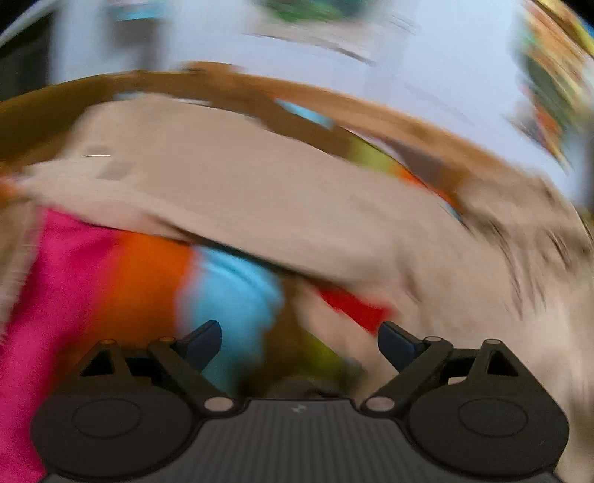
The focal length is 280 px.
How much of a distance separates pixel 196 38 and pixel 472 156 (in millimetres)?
685

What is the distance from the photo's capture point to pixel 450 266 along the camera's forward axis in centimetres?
33.1

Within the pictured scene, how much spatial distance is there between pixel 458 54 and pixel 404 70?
5.54 inches

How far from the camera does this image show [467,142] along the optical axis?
46.0 cm

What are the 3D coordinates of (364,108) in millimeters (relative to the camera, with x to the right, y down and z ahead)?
(117, -289, 470)

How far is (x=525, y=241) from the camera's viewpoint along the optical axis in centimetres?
41.0

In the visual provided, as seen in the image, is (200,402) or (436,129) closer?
(200,402)

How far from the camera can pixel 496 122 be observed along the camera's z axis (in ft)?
1.544

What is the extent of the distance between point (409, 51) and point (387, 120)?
0.612ft

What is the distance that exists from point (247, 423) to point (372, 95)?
2.040ft

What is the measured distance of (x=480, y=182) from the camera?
453 mm

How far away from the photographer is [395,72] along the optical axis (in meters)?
0.471

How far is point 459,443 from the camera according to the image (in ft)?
0.133

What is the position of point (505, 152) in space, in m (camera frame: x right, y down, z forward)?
(0.486, -0.256, 0.501)

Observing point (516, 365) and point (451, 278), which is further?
point (451, 278)

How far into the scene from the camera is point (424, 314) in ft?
0.936
